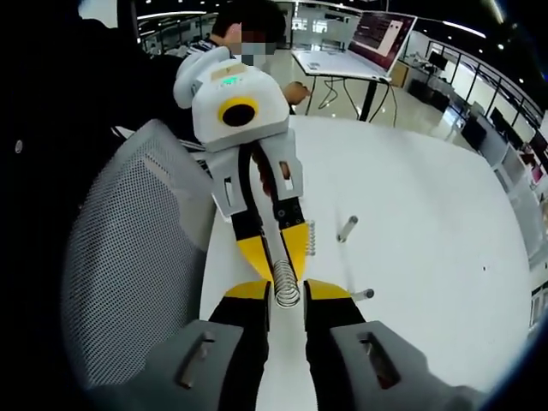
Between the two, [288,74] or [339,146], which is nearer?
[339,146]

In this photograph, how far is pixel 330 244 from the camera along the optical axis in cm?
25.7

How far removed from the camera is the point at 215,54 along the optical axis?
0.101 m

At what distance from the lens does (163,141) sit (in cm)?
21.0

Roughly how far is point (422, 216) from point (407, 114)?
312.7cm

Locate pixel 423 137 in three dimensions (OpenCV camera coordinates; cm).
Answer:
(49.5, -22.8, 45.7)

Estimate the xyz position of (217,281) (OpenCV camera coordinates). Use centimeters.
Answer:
(-8.8, 10.9, 22.4)

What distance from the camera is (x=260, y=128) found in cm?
13.3

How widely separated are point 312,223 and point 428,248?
0.229m

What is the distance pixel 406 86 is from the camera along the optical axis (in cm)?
292.9

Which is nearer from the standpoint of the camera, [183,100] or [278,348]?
[183,100]

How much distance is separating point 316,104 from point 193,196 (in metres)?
1.992

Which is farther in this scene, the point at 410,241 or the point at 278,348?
the point at 410,241

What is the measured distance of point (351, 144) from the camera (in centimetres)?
40.1

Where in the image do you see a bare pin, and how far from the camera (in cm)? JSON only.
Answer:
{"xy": [346, 229], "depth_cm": 23.0}

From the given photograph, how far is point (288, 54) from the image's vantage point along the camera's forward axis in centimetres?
367.7

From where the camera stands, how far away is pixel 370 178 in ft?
1.102

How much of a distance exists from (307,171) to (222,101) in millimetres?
262
